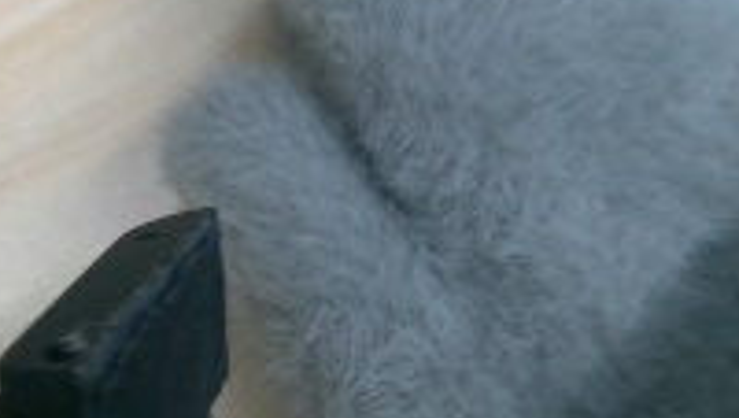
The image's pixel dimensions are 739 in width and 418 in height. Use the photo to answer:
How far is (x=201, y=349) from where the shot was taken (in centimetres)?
9.2

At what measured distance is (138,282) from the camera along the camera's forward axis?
0.265 feet

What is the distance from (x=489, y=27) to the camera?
0.138 metres

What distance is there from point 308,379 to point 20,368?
67 mm

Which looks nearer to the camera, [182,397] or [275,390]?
[182,397]

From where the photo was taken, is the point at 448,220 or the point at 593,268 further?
the point at 448,220

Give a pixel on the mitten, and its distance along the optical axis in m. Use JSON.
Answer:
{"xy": [533, 138], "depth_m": 0.121}

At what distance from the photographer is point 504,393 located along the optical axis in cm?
9.9

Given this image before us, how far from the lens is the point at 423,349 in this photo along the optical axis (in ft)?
0.406

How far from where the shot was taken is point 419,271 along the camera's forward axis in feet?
0.428

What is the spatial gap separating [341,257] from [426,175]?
0.020 m

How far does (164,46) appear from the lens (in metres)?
0.175

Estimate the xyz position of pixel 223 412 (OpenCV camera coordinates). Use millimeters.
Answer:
(-26, 36, 144)

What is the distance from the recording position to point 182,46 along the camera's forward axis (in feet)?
0.578

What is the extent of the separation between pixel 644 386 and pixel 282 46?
0.116m

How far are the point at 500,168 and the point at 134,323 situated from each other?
72 mm

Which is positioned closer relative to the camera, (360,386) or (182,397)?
(182,397)

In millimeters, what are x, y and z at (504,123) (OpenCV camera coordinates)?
(22, -14, 131)
